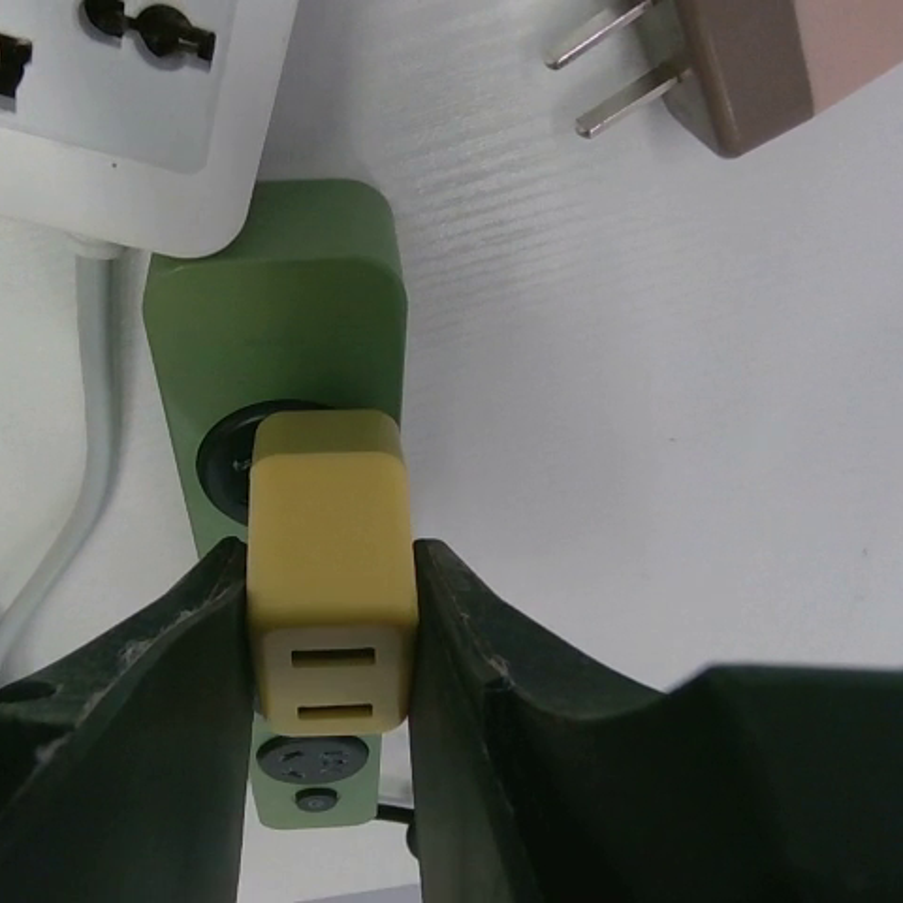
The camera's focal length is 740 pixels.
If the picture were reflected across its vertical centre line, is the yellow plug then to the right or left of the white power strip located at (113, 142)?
left
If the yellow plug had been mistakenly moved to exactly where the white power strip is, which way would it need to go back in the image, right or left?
right
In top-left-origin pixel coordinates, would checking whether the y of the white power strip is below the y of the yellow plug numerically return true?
yes
